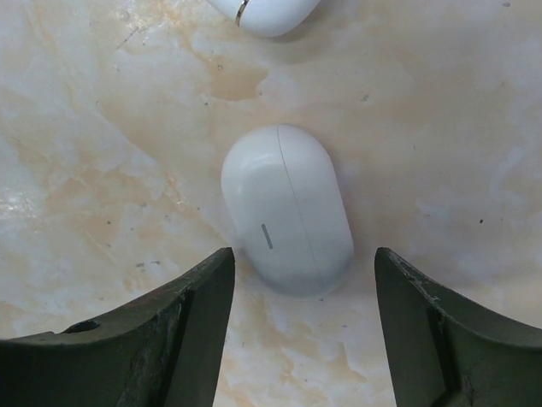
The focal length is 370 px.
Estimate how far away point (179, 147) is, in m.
0.14
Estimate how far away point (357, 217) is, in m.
0.15
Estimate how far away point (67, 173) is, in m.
0.14
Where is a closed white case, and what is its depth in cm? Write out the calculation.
Location: (286, 209)
Opposite edges: (264, 127), (308, 295)
Apparent size = sqrt((308 - 264)^2 + (295 - 127)^2) = 174 px
Physical size: about 6.3 cm
Depth = focal length * physical size / apparent size = 370 * 6.3 / 174 = 13.4 cm
